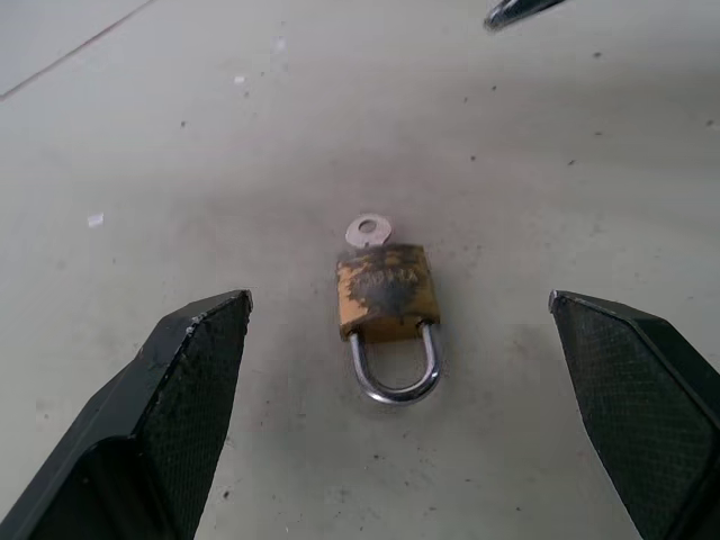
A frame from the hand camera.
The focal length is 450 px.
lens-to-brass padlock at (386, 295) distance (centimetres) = 10.4
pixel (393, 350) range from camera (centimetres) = 10.9
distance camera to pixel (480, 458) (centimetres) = 9.1
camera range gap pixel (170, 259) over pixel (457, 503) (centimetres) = 4.6
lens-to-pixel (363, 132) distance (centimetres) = 16.8
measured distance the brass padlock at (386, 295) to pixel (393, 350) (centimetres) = 1.5
